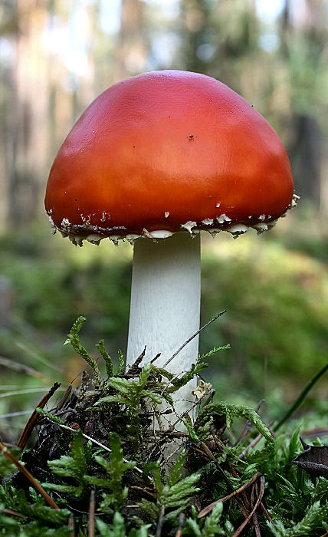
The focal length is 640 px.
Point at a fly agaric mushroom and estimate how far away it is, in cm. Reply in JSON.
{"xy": [167, 192], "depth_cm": 17.6}
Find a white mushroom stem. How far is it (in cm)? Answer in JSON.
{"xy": [166, 306], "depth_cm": 20.9}
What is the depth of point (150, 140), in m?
0.179
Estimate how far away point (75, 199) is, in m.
0.185
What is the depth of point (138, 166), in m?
0.177
